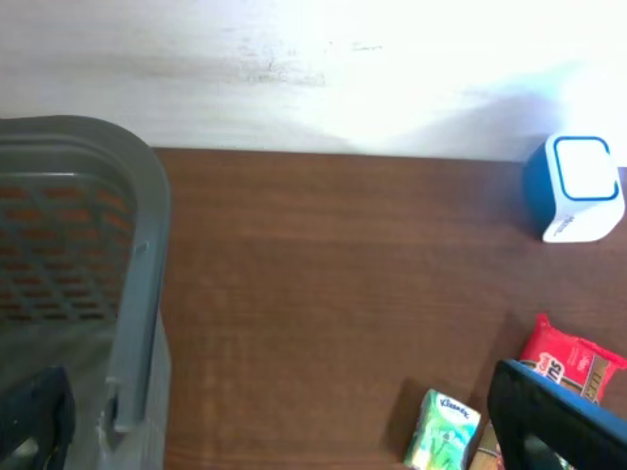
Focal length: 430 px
Prompt: After going 90 mm forward, am I still short of the grey basket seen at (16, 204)?
Response: Yes.

Prompt: For the next grasp on the grey basket, shift left or shift right?
Response: left

